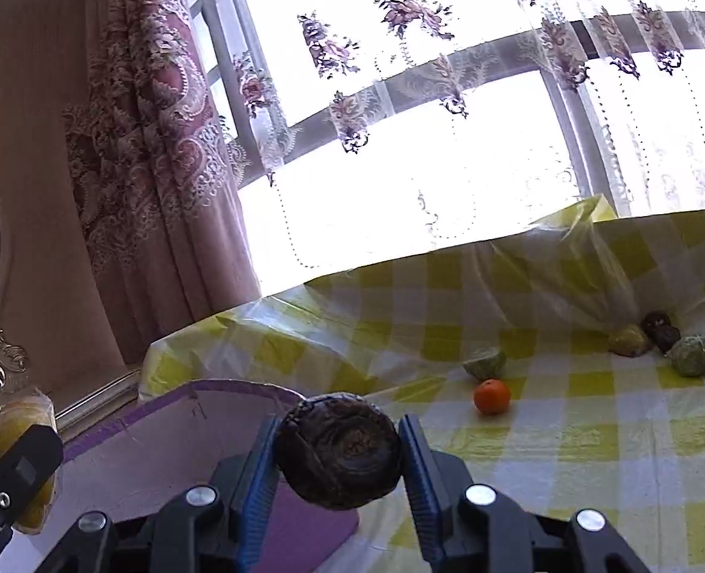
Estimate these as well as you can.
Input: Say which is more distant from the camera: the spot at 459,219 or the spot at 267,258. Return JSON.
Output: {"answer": "spot at 267,258"}
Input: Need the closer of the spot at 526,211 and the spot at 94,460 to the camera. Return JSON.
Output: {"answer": "spot at 94,460"}
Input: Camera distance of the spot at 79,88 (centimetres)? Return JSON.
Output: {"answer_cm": 86.0}
